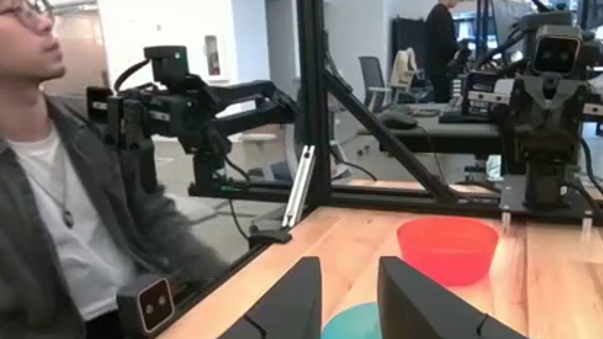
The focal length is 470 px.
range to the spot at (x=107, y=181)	0.680 m.
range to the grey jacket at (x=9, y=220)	0.573 m.
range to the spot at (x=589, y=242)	0.597 m.
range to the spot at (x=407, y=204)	0.755 m.
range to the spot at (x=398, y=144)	0.755 m.
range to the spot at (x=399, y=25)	4.781 m.
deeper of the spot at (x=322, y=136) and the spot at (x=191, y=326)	The spot at (x=322, y=136).
